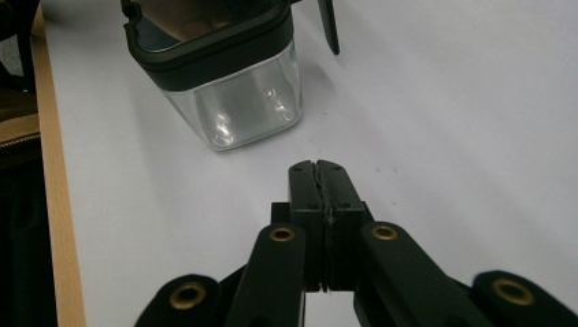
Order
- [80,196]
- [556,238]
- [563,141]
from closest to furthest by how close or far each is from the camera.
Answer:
[556,238] → [563,141] → [80,196]

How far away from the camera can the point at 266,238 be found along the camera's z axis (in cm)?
7.0

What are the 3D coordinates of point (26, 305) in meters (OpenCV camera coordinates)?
(-0.175, 0.095, 0.197)

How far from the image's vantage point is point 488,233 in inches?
6.19

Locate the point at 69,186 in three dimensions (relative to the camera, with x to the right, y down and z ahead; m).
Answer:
(-0.151, 0.016, 0.203)

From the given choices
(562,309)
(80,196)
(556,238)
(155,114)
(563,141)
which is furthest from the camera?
(155,114)

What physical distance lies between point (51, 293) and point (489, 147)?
0.301 metres

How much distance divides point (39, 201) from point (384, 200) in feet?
0.881

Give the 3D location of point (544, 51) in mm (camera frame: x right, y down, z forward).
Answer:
(174, -76, 201)

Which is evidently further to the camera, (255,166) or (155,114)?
(155,114)

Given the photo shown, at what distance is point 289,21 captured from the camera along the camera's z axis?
13.0 cm

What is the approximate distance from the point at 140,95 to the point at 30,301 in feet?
0.527

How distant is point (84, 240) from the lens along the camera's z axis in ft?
0.606

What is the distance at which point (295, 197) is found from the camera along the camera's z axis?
0.085 m

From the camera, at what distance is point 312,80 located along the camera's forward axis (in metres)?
0.215

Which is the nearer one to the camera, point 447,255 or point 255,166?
point 447,255

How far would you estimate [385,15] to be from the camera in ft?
0.768

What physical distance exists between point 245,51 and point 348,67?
110 mm

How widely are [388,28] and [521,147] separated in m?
0.124

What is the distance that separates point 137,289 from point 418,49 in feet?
0.794

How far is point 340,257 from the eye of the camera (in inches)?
3.05

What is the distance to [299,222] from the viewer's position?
79mm

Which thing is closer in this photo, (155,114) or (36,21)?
(155,114)
